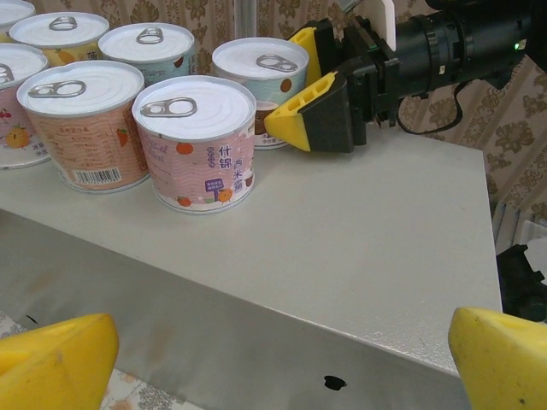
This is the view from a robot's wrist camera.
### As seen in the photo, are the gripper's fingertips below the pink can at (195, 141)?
Yes.

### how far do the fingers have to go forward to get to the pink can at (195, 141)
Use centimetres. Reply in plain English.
In the pointing direction, the distance still to close between the jaws and the pink can at (195, 141) is 11.0 centimetres.

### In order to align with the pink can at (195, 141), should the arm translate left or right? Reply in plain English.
The pink can at (195, 141) is positioned to the gripper's left.

